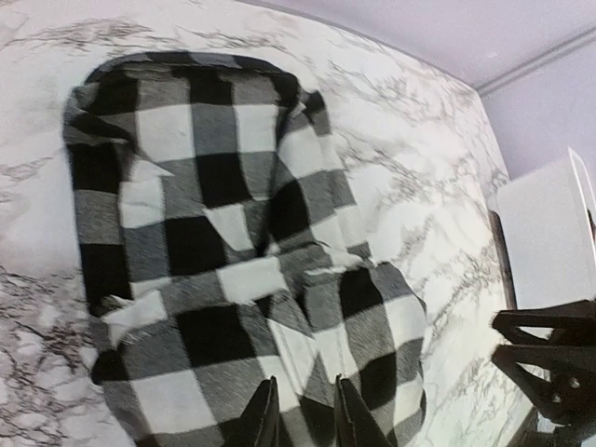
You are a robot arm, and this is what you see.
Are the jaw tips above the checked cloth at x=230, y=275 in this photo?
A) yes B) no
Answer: B
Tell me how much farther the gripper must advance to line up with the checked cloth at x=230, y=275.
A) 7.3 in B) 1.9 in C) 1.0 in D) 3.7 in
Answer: D
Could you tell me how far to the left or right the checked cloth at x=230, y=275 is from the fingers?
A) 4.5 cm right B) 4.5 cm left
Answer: B
